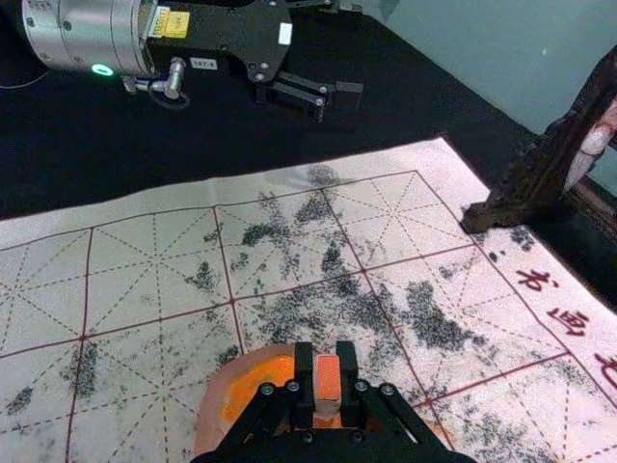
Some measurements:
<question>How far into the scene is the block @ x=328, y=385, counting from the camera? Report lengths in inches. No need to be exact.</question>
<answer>The block @ x=328, y=385 sits about 6 in away.</answer>
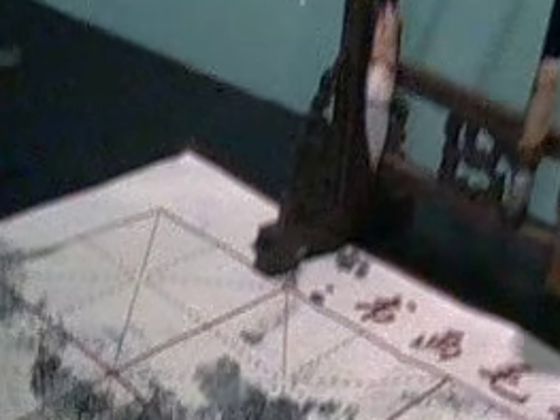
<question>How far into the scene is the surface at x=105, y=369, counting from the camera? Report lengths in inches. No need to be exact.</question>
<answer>The surface at x=105, y=369 sits about 14 in away.</answer>
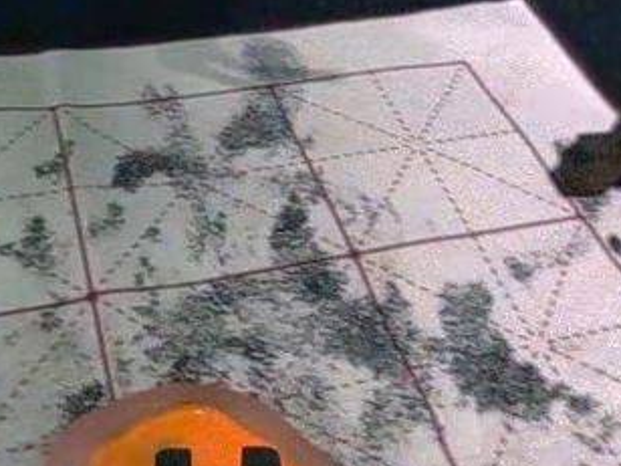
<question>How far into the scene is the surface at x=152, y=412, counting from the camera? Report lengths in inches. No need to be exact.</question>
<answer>The surface at x=152, y=412 sits about 9 in away.</answer>
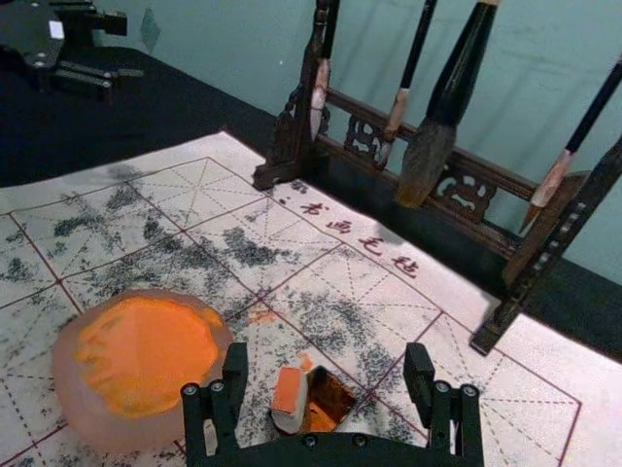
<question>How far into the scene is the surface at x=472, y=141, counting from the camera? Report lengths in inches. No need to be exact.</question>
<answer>The surface at x=472, y=141 sits about 16 in away.</answer>
